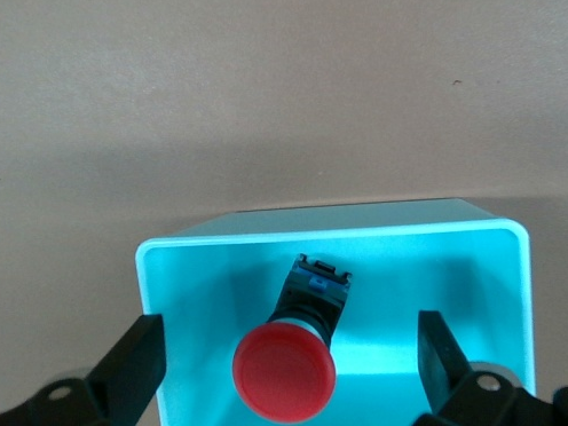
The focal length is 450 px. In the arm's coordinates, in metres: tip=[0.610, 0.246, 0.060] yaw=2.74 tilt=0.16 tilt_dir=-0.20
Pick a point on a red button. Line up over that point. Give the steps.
Red button: pixel (283, 371)
Spot straight below the gripper: (292, 323)
Error right in the image ≈ -0.001 m
Error up in the image ≈ -0.012 m
Image right, in the arm's axes = (cos(yaw), sin(yaw)) = (cos(2.74), sin(2.74)) = (-0.920, 0.391)
Image up, in the arm's axes = (-sin(yaw), cos(yaw)) = (-0.391, -0.920)
Move = error right · image right + error up · image up = -0.001 · (-0.920, 0.391) + (-0.012) · (-0.391, -0.920) = (0.006, 0.011) m
Target = tip + move = (0.610, 0.246) + (0.006, 0.011) = (0.616, 0.257) m
Distance to move = √(0.006² + 0.011²) = 0.013 m
Lined up before the move (within 0.02 m)? 0.013 < 0.02, so yes
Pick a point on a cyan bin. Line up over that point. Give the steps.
Cyan bin: pixel (329, 234)
Spot straight below the gripper: (292, 323)
Error right in the image ≈ 0.015 m
Error up in the image ≈ 0.034 m
Image right, in the arm's axes = (cos(yaw), sin(yaw)) = (cos(2.74), sin(2.74)) = (-0.920, 0.391)
Image up, in the arm's axes = (-sin(yaw), cos(yaw)) = (-0.391, -0.920)
Move = error right · image right + error up · image up = 0.015 · (-0.920, 0.391) + 0.034 · (-0.391, -0.920) = (-0.027, -0.025) m
Target = tip + move = (0.610, 0.246) + (-0.027, -0.025) = (0.583, 0.221) m
Distance to move = √((-0.027)² + (-0.025)²) = 0.037 m
Lined up before the move (within 0.02 m)? 0.037 ≥ 0.02, so no
